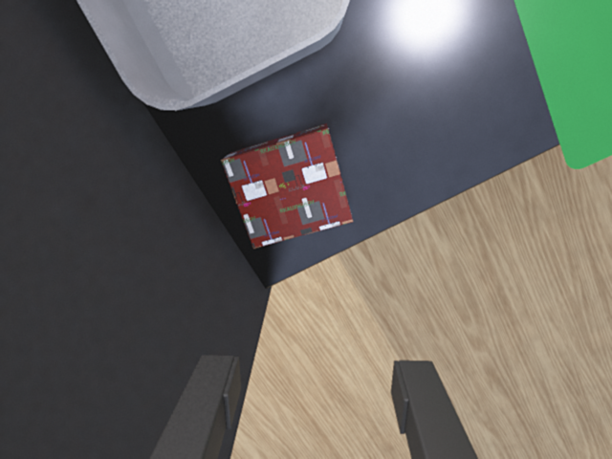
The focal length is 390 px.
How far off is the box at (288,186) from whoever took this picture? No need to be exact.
0.34 m
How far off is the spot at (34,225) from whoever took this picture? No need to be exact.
0.19 m
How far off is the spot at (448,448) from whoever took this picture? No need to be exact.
0.08 m
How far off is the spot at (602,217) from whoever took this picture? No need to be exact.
1.03 m
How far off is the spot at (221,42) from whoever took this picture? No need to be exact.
0.34 m
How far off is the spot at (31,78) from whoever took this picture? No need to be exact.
0.24 m
